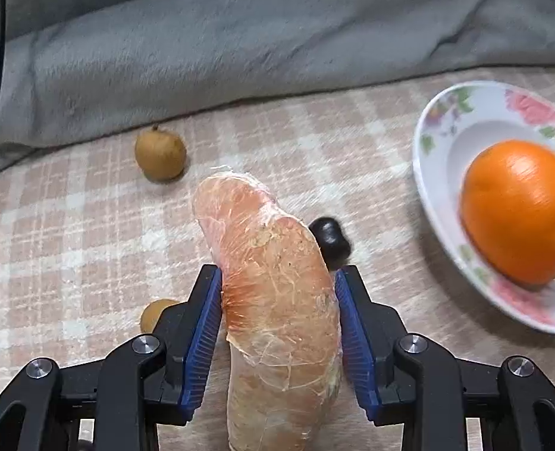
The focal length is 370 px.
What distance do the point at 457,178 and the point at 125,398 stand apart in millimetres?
197

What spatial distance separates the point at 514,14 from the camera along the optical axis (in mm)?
246

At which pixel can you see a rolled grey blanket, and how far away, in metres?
(287, 35), 0.210 metres

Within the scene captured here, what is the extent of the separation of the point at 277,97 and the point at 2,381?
24.5 cm

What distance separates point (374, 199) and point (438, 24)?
0.165m

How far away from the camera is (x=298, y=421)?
10.3 centimetres

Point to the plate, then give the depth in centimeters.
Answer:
(429, 141), 18.6 centimeters

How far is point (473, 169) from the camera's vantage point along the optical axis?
0.158 m

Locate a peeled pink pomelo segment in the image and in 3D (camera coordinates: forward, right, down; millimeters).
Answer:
[280, 338], at (107, 1, 34)

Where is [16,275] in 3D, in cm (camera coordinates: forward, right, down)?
(16.5, -14.4, 3.3)

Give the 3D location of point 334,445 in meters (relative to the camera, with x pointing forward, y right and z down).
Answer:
(0.136, 0.024, 0.095)

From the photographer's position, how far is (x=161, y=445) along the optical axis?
13.2 cm

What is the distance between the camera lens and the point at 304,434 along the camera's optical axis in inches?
4.10

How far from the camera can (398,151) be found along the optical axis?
22.0 cm

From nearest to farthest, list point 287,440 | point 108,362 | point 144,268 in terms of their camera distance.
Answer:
1. point 108,362
2. point 287,440
3. point 144,268

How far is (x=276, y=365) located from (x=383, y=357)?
38 mm

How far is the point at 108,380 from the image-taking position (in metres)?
0.069

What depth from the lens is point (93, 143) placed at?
0.214 metres

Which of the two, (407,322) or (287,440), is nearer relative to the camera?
(287,440)

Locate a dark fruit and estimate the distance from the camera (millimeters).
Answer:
(331, 240), 169 millimeters

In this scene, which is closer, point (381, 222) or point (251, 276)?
point (251, 276)
